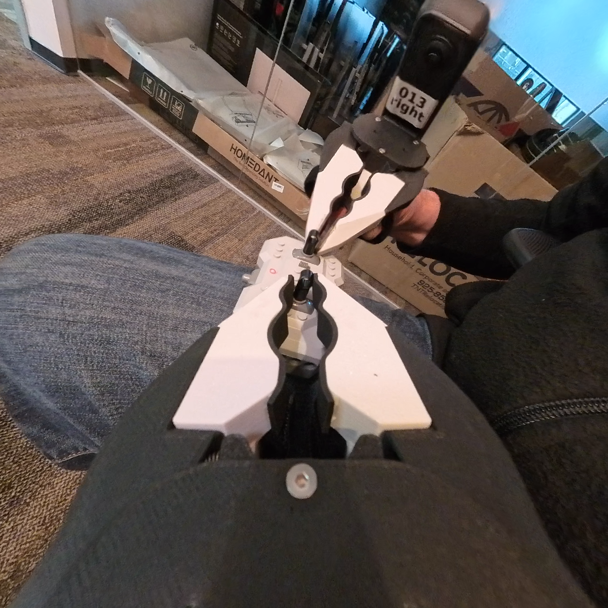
Where along the depth axis is the black zip-up fleece at (526, 329), counting from the camera?
[A] 14.0 centimeters
[B] 25.2 centimeters
[C] 82.4 centimeters
[D] 45.6 centimeters
=> A
Q: distance between the spot at pixel (26, 419) and the black zip-up fleece at (526, 329)?
[A] 29.0 centimeters
[B] 42.7 centimeters
=> A
Is the spot at pixel (26, 419) nearer to the camera than the spot at pixel (174, 142), or the other way round?
[A] the spot at pixel (26, 419)
[B] the spot at pixel (174, 142)
=> A
Give me the range from the camera to the spot at pixel (454, 45).
[A] 16.3 centimeters
[B] 28.9 centimeters
=> A
How much more remote from the camera is the spot at pixel (270, 162) than the spot at pixel (323, 553)?
[A] 122.0 centimeters
[B] 62.7 centimeters
=> A
What's the distance to the spot at pixel (542, 73) from the camera position?
[A] 263.6 centimeters
[B] 179.5 centimeters
[C] 122.3 centimeters
[D] 83.2 centimeters
=> B
i need the depth for the spot at pixel (539, 252)
[A] 22.9 centimeters
[B] 15.9 centimeters
=> A
